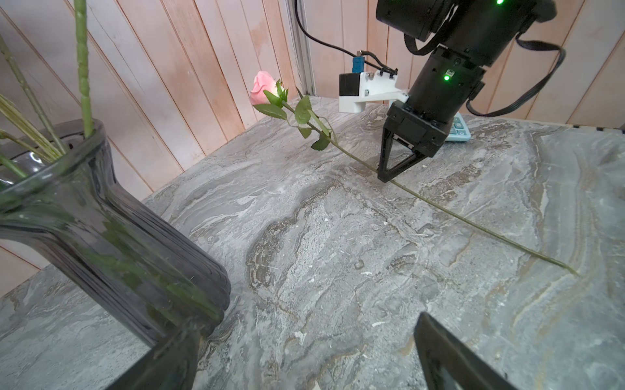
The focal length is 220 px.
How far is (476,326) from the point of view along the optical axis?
8.35 inches

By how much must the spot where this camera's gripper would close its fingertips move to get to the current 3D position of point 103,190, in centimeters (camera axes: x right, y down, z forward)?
(-13.8, -5.6, 5.2)

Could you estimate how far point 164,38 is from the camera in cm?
42.4

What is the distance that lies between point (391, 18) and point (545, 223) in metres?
0.293

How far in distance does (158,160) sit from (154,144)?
3.3cm

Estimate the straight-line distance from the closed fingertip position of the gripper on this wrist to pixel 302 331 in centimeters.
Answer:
16.7

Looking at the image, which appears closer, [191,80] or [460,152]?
[460,152]

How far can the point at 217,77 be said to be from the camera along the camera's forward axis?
20.61 inches

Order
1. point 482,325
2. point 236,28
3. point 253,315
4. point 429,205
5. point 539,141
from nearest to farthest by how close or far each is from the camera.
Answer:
1. point 482,325
2. point 253,315
3. point 429,205
4. point 539,141
5. point 236,28

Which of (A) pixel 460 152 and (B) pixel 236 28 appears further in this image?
(B) pixel 236 28

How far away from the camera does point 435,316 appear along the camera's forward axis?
0.738 feet

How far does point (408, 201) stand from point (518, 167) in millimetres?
182

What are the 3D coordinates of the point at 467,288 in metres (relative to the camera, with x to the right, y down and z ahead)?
(0.173, 0.091, 0.236)

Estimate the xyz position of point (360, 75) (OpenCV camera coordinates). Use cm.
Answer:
(6.6, -14.2, 26.6)

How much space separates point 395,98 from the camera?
273mm

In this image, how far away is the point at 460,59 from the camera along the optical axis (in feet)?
0.698

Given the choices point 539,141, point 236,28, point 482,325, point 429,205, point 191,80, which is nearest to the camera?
point 482,325

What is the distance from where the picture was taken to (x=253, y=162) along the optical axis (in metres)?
0.487

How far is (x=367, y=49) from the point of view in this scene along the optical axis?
584mm

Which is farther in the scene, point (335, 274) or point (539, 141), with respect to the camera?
point (539, 141)

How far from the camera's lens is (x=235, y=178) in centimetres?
45.8

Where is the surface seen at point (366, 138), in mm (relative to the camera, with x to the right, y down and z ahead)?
(127, -122, 469)

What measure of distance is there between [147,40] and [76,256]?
0.437 meters

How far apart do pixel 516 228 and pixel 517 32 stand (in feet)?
0.669

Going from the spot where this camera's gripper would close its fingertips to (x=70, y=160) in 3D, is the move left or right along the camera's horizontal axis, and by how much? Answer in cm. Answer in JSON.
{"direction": "left", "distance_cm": 13.7}

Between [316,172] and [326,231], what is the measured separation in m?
0.137

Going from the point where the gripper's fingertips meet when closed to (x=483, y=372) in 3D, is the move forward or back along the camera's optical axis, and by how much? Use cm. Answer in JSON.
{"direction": "back", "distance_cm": 3.4}
